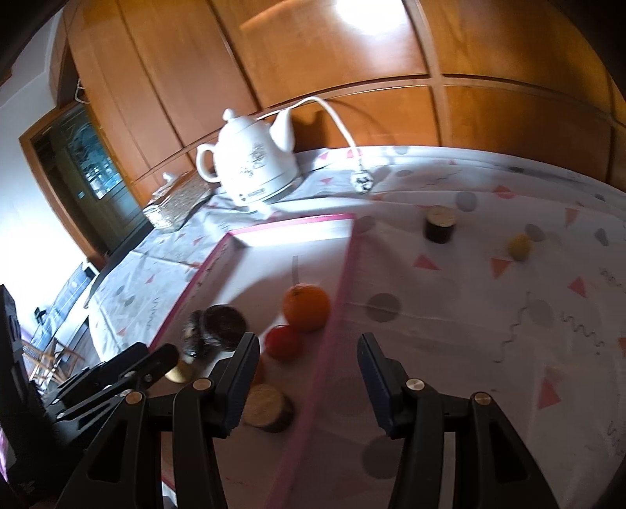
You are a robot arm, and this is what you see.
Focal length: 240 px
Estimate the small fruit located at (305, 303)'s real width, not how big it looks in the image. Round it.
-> 4 centimetres
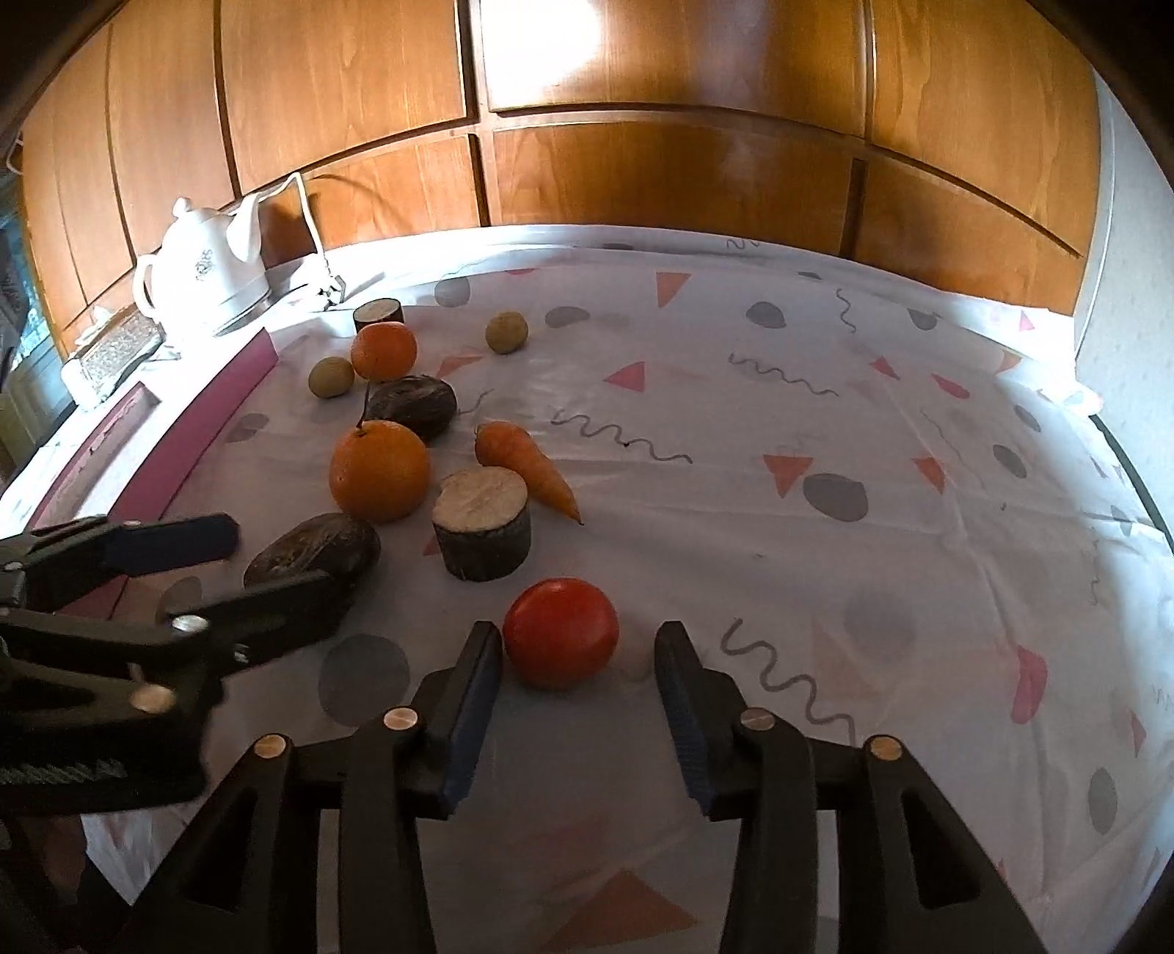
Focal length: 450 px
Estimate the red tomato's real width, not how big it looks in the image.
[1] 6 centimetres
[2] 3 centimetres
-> [2]
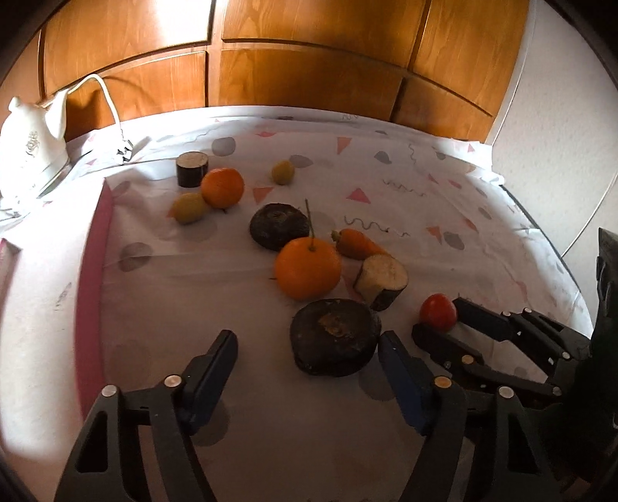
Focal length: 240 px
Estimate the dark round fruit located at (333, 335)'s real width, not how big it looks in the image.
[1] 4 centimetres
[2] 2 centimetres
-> [1]
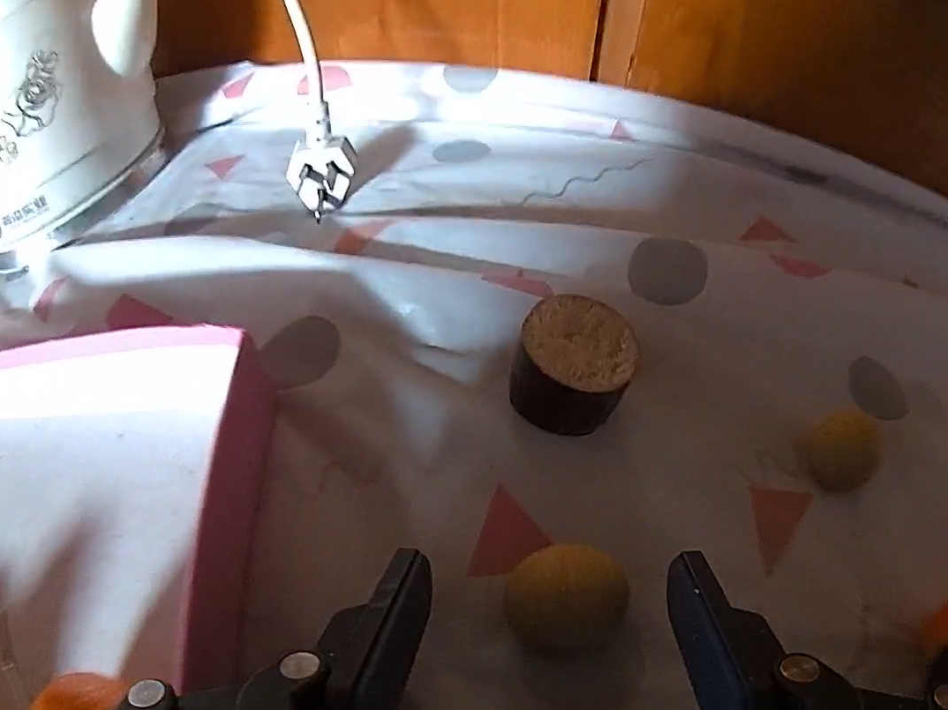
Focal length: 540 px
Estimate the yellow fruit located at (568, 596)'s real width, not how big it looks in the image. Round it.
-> 3 centimetres
